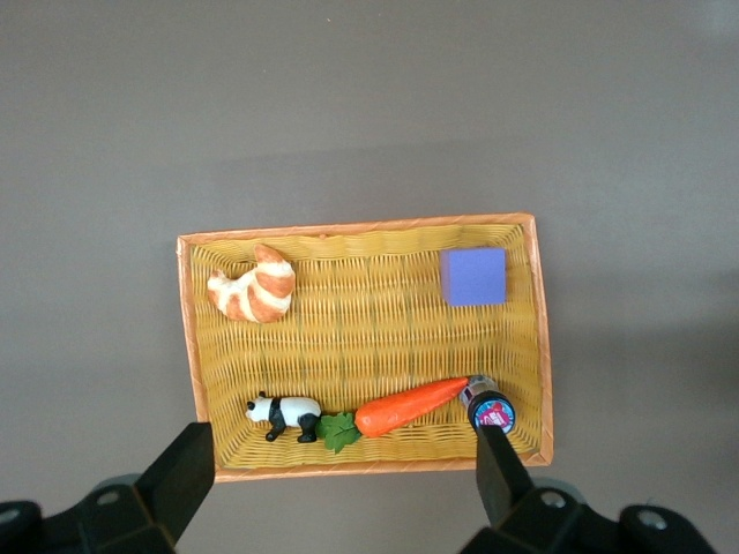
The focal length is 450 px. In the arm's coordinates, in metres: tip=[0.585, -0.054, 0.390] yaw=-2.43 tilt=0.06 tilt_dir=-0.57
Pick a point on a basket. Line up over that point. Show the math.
Basket: at (367, 331)
Going straight down, the gripper lands at: (371, 323)
Error right in the picture: about -0.005 m
Error up in the picture: about -0.010 m
Picture right, in the arm's axes = (cos(yaw), sin(yaw)) = (cos(-2.43), sin(-2.43)) = (-0.757, -0.653)
Picture up, in the arm's axes = (-sin(yaw), cos(yaw)) = (0.653, -0.757)
Move = error right * picture right + error up * picture up = -0.005 * (-0.757, -0.653) + (-0.010) * (0.653, -0.757) = (-0.003, 0.011) m
Goal = tip + move = (0.585, -0.054) + (-0.003, 0.011) = (0.582, -0.043) m
Length of the move = sqrt((-0.003)^2 + 0.011^2) = 0.011 m
Lined up before moving (within 0.02 m)? 0.011 < 0.02, so yes
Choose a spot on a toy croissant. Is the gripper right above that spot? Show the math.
Toy croissant: at (258, 297)
Going straight down, the gripper lands at: (371, 323)
Error right in the picture: about -0.127 m
Error up in the picture: about 0.037 m
Picture right, in the arm's axes = (cos(yaw), sin(yaw)) = (cos(-2.43), sin(-2.43)) = (-0.757, -0.653)
Picture up, in the arm's axes = (-sin(yaw), cos(yaw)) = (0.653, -0.757)
Move = error right * picture right + error up * picture up = -0.127 * (-0.757, -0.653) + 0.037 * (0.653, -0.757) = (0.120, 0.055) m
Goal = tip + move = (0.585, -0.054) + (0.120, 0.055) = (0.705, 0.001) m
Length of the move = sqrt(0.120^2 + 0.055^2) = 0.132 m
Lined up (within 0.02 m)? 0.132 >= 0.02, so no
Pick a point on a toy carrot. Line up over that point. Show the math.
Toy carrot: at (390, 412)
Going straight down, the gripper lands at: (371, 323)
Error right in the picture: about 0.022 m
Error up in the picture: about -0.103 m
Picture right, in the arm's axes = (cos(yaw), sin(yaw)) = (cos(-2.43), sin(-2.43)) = (-0.757, -0.653)
Picture up, in the arm's axes = (-sin(yaw), cos(yaw)) = (0.653, -0.757)
Move = error right * picture right + error up * picture up = 0.022 * (-0.757, -0.653) + (-0.103) * (0.653, -0.757) = (-0.084, 0.064) m
Goal = tip + move = (0.585, -0.054) + (-0.084, 0.064) = (0.501, 0.010) m
Length of the move = sqrt((-0.084)^2 + 0.064^2) = 0.106 m
Lined up before moving (within 0.02 m)? 0.106 >= 0.02, so no
